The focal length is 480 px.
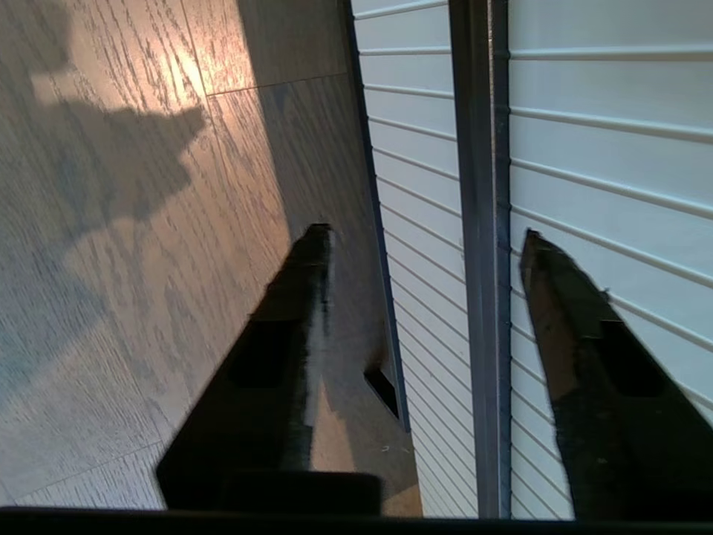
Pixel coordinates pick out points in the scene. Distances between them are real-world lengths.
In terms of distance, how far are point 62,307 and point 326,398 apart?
0.942 ft

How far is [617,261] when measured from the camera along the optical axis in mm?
166

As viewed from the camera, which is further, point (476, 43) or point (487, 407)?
point (487, 407)

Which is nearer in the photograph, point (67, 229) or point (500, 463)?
point (500, 463)

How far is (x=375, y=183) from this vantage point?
35.6cm

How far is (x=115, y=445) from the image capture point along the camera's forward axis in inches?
18.62

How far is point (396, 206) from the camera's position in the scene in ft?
1.081

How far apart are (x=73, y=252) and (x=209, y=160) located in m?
0.133

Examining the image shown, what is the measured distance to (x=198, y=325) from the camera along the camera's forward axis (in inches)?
18.33

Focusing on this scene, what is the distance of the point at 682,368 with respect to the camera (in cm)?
15.4

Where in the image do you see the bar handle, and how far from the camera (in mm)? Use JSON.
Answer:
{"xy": [478, 185], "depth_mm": 211}

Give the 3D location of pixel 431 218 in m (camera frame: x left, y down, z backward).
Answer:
(-0.045, -0.029, -0.286)

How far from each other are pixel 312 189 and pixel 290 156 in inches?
1.51

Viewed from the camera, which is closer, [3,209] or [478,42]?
[478,42]

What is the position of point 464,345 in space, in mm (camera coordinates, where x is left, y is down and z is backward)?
(-68, 49, -296)

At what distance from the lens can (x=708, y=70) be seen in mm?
121

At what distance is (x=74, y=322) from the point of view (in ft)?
1.377

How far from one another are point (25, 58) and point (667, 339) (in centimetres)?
42.4
